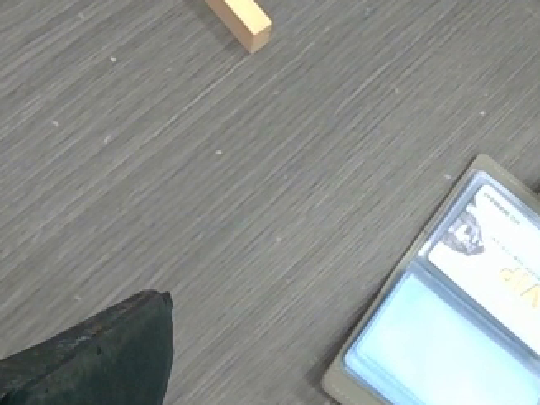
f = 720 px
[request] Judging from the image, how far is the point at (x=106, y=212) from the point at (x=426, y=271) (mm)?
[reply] 159 millimetres
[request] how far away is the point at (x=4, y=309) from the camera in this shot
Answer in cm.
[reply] 34.4 centimetres
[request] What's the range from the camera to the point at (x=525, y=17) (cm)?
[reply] 41.1 centimetres
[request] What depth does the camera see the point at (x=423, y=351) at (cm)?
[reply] 32.8 centimetres
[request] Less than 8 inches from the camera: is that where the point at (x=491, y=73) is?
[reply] no
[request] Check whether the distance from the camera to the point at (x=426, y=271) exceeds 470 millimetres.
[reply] no
